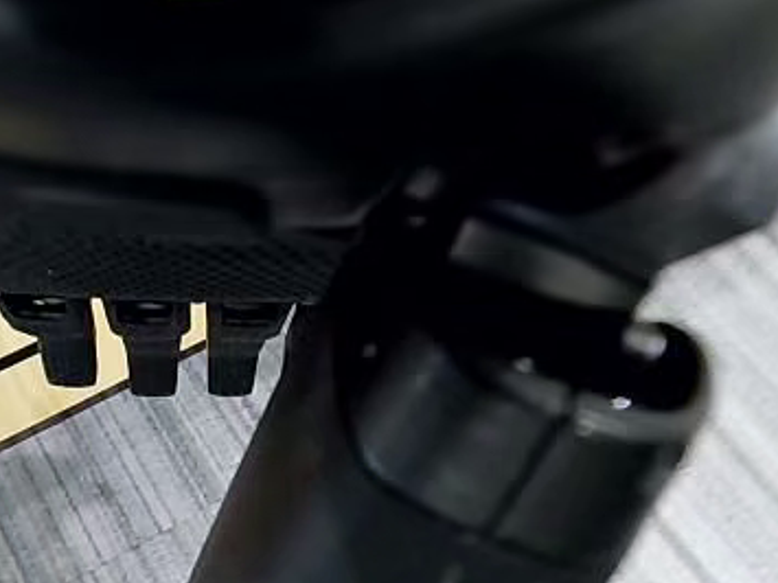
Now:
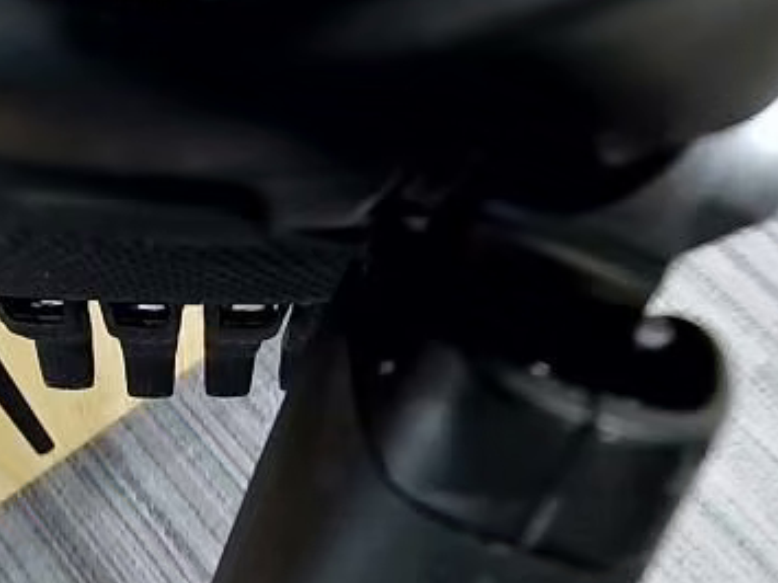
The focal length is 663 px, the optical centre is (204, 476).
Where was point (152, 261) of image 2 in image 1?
on the gripper
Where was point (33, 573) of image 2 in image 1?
[142, 457]
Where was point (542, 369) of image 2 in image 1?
on the gripper
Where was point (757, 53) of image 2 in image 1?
on the gripper
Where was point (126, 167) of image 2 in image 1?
on the gripper
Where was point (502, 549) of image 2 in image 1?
on the gripper
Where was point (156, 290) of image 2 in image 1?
on the gripper
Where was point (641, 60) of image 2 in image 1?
on the gripper
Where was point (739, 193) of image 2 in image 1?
on the gripper
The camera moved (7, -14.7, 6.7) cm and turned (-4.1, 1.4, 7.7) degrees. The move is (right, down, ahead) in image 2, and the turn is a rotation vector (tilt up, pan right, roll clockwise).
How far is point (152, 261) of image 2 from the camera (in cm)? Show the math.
In image 1: it moves with the camera, so can't triangulate
Depth by eye ≈ 7.2 cm
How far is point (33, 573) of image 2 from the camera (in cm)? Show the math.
In image 1: (142, 457)
Lens distortion: small
Without the rotation = (142, 457) rotated by (4.1, -1.4, -7.7) degrees = (120, 419)
Disparity in y = 419 - 573 = -154 px
Pixels from centre = 419 - 476 = -57 px
Depth = (focal length · move down - pixels from centre · move ahead) / disparity = (663 · (-14.7) - (-57) · 6.7) / (-154) = (-9746.1 - (-381.9)) / (-154) = -9364.2 / (-154) = 60.8 cm
